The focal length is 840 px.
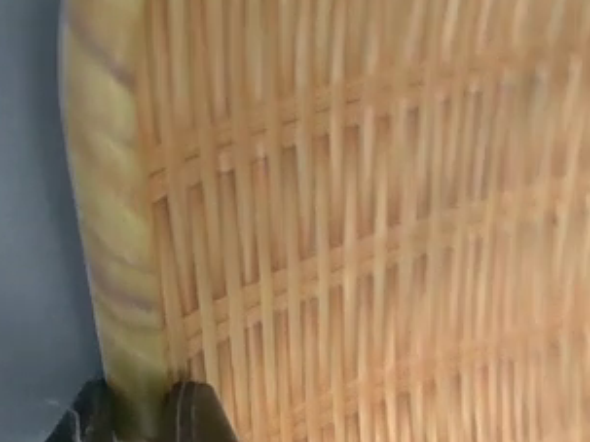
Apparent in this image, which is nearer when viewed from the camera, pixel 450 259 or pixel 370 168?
pixel 370 168

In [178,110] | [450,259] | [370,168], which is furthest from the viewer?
[450,259]

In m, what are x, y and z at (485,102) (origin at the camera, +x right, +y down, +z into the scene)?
(0.035, -0.022, 0.165)

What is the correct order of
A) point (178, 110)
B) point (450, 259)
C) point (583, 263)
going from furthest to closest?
point (583, 263) > point (450, 259) > point (178, 110)

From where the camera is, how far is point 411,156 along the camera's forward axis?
161 millimetres

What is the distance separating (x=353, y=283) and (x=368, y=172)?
23 mm

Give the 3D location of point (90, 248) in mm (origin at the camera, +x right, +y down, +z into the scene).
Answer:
(-32, 4, 129)

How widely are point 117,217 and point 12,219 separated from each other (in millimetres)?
24

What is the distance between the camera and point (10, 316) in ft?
0.471

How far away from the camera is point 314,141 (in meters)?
0.148

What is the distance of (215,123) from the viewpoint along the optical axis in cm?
13.4

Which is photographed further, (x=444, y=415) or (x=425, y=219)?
(x=444, y=415)

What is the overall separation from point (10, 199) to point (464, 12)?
84 mm

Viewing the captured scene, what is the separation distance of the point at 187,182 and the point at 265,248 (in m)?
0.022

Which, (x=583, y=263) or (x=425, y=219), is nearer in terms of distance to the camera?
(x=425, y=219)

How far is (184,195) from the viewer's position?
0.443 feet

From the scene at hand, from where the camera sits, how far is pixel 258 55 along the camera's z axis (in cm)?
13.4

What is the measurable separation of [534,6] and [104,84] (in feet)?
0.275

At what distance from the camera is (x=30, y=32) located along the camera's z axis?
0.127 meters

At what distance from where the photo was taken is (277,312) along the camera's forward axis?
0.518 feet

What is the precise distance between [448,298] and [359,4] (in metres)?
0.069

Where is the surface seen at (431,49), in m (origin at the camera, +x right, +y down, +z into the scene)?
(0.023, -0.029, 0.153)

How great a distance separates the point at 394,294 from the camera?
0.173m
